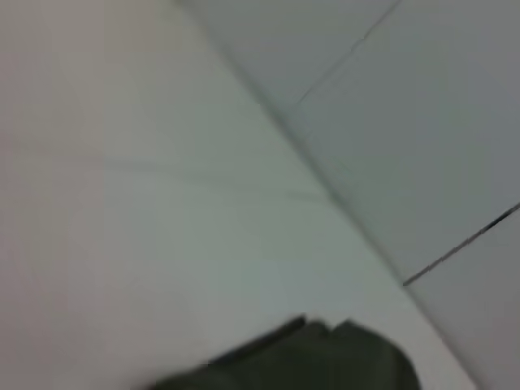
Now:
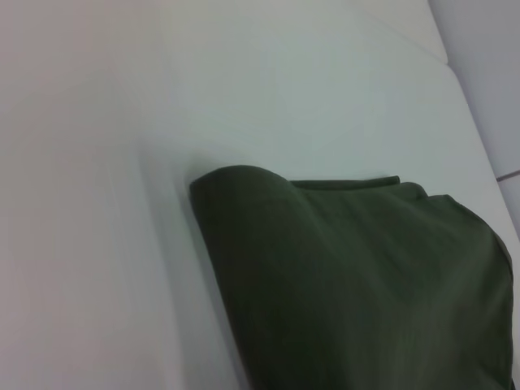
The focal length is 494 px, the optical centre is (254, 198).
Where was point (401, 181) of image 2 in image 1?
[310, 322]
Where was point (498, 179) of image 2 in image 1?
[404, 284]
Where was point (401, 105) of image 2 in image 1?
[296, 252]
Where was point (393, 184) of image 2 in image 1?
[302, 326]
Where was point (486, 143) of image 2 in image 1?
[382, 258]
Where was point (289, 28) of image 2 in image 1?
[184, 223]
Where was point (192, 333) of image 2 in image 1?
out of view
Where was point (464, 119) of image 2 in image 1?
[357, 244]
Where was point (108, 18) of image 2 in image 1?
[29, 276]
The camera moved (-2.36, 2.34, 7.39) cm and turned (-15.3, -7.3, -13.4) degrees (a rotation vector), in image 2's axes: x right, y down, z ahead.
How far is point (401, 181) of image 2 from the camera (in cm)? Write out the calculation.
In image 1: (310, 322)
Lens distortion: small
With the camera's turn undone = (310, 322) rotated by (15.3, 7.3, 13.4) degrees = (357, 206)
Shift in x = 357 − 401 = -44 px
Pixels from centre = 357 − 254 = 103 px
Depth = (focal length × move right − pixels from centre × move ahead) ÷ shift = (494 × (-2.36) − 103 × 7.39) ÷ (-44) = (-1165.84 − 761.17) ÷ (-44) = -1927.01 ÷ (-44) = 43.8 cm
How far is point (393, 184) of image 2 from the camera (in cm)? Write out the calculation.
In image 1: (302, 326)
Lens distortion: small
With the camera's turn undone = (302, 326) rotated by (15.3, 7.3, 13.4) degrees = (348, 208)
Shift in x = 348 − 393 = -45 px
Pixels from centre = 348 − 254 = 94 px
Depth = (focal length × move right − pixels from centre × move ahead) ÷ shift = (494 × (-2.36) − 94 × 7.39) ÷ (-45) = (-1165.84 − 694.66) ÷ (-45) = -1860.5 ÷ (-45) = 41.3 cm
